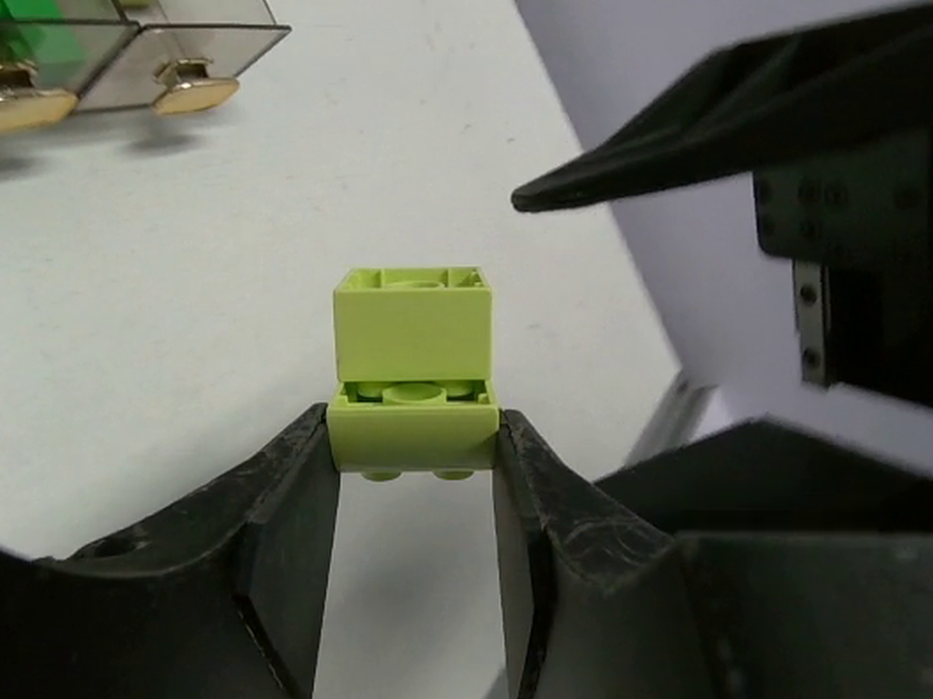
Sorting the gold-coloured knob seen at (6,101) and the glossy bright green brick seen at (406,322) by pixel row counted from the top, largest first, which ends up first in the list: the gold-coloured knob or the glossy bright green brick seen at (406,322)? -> the glossy bright green brick
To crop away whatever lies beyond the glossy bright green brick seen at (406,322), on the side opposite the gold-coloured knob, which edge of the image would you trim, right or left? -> right
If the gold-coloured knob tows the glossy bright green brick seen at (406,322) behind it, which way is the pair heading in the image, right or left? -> left
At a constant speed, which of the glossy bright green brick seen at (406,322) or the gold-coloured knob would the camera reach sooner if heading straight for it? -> the glossy bright green brick
